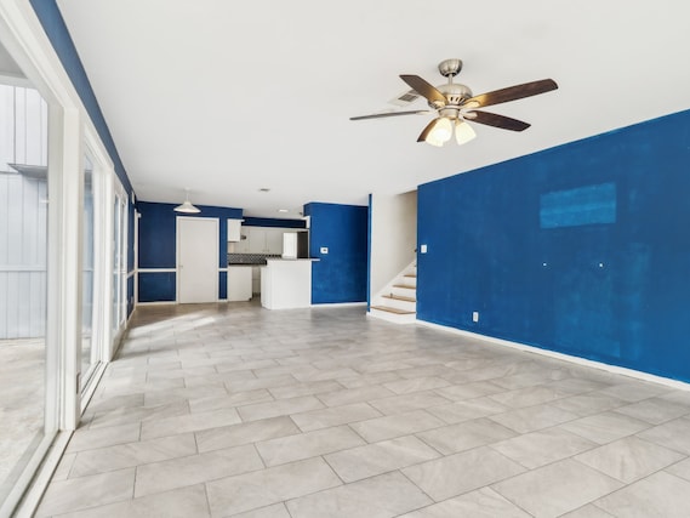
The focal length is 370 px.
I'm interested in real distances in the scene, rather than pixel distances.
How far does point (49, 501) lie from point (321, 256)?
7.05 metres

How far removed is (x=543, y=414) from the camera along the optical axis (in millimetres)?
2750

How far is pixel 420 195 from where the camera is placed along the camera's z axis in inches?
262

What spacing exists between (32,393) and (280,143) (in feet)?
10.7

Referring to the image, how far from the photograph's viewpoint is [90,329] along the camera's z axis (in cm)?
387

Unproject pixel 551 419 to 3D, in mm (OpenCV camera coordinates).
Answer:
(1504, 1168, 2664)

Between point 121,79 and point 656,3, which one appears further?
point 121,79

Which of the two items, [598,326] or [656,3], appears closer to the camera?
[656,3]

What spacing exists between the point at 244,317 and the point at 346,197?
3.28 meters

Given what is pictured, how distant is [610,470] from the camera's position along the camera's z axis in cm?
202

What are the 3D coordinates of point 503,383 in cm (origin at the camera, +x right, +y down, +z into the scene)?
(149, 117, 342)

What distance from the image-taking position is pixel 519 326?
4786 mm

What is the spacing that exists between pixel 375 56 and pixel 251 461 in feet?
8.62

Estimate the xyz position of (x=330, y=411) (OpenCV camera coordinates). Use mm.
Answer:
(-109, 1145, 2747)

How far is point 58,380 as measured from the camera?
7.66ft

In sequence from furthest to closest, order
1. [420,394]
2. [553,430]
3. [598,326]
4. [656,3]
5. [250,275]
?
[250,275]
[598,326]
[420,394]
[553,430]
[656,3]

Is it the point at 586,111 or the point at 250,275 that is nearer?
the point at 586,111

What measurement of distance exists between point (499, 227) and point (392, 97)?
2862 millimetres

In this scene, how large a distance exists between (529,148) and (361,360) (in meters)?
3.26

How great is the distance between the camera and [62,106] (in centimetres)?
235

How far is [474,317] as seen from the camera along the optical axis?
5449mm

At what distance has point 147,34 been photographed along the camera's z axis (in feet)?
7.46

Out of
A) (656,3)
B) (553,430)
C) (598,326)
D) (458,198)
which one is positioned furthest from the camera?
(458,198)
